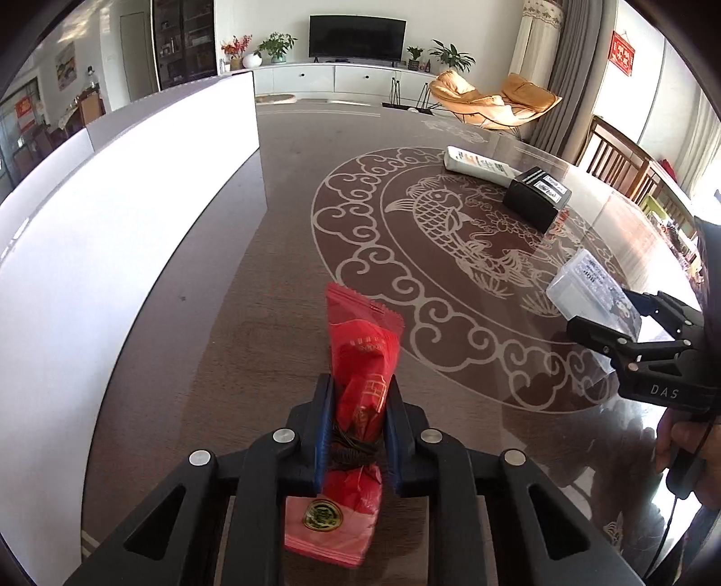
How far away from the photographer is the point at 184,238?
18.0cm

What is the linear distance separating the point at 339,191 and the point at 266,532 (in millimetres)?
233

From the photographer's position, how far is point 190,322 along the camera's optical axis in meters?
0.141

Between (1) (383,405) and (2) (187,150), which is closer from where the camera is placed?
(1) (383,405)

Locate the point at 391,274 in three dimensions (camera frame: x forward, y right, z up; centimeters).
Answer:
(17.1, 2.5, 2.3)

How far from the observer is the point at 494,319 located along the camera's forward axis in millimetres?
158

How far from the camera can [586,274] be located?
137 mm

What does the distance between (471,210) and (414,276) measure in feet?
0.358

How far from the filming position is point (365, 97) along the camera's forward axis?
1986mm

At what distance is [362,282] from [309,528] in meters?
0.132

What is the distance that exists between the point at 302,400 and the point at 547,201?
0.862ft

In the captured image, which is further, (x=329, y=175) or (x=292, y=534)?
(x=329, y=175)

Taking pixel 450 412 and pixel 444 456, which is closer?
pixel 444 456

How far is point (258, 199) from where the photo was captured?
210mm

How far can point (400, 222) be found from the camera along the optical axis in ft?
0.662

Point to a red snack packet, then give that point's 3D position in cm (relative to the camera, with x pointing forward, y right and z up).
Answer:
(365,355), at (10.1, 0.5, -1.6)

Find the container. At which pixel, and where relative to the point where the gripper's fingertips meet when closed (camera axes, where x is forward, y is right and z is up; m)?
(134, 225), offset (-0.009, -0.131, 0.087)

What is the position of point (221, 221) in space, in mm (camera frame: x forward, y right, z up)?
(193, -104, 71)

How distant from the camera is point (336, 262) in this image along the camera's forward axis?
17.4 centimetres
